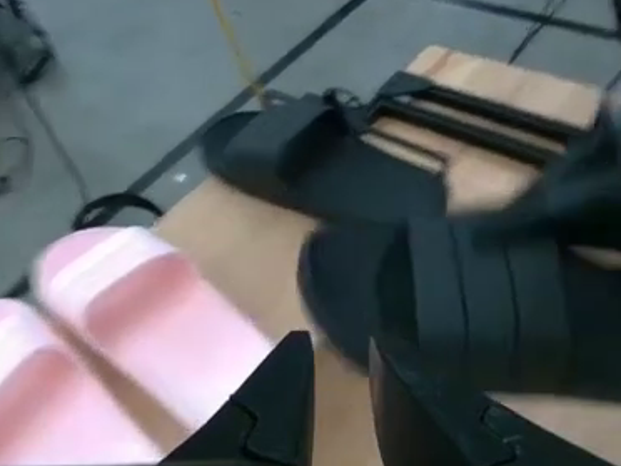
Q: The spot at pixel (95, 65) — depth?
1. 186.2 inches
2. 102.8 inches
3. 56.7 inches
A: 2
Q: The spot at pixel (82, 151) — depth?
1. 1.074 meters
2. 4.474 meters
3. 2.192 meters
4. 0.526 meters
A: 3
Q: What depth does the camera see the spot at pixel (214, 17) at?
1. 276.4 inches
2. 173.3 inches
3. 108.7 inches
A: 3
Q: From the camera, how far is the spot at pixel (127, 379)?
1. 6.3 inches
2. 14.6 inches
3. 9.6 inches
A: 2
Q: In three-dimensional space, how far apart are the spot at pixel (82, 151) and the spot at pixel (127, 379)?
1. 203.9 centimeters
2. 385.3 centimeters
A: 1
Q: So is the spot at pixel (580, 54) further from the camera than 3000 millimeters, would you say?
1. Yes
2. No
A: 2
